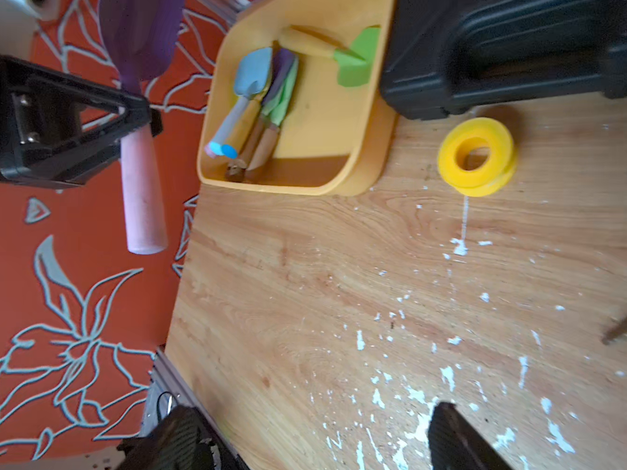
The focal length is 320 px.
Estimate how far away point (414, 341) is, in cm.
30.7
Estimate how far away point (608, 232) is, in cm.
22.1
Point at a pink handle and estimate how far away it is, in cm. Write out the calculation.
Position in the image: (142, 156)
Endpoints: (133, 133), (149, 253)
Apparent size = √((149 - 133)² + (253 - 133)²) = 121 px
Actual size ≈ 8.6 cm
Depth = focal length × actual size / apparent size = 320 × 8.6 / 121 = 22.7 cm
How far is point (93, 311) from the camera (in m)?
0.637
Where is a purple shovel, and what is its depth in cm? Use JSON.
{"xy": [142, 46], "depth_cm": 24.0}
